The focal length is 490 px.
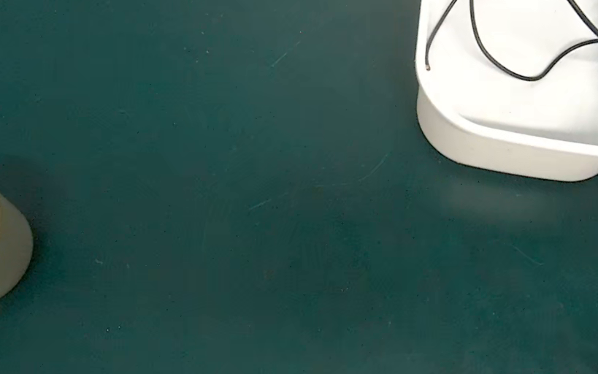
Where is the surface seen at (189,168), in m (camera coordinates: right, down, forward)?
(-0.073, -0.013, 0.352)

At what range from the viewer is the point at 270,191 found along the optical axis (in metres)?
0.342

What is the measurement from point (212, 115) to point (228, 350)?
0.154m

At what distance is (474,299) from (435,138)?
10.2 centimetres

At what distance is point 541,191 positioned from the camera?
0.328 m

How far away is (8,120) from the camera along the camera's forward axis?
375 millimetres

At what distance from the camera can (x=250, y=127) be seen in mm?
362

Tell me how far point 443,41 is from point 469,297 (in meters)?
0.189

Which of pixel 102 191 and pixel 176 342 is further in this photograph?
pixel 102 191

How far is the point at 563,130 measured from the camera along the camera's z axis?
34.2cm

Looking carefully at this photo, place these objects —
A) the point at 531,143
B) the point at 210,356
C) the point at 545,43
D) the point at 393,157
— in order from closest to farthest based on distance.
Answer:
1. the point at 531,143
2. the point at 210,356
3. the point at 393,157
4. the point at 545,43

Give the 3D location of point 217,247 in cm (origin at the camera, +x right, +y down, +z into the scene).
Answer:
(-5.0, 3.5, 32.9)

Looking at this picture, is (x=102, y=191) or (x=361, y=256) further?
(x=102, y=191)

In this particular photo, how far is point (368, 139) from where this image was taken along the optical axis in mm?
352

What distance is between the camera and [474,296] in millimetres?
305

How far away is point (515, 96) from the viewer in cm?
35.7

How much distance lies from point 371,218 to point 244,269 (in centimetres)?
8.8

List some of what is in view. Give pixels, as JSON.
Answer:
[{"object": "single black cable", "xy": [526, 14]}]
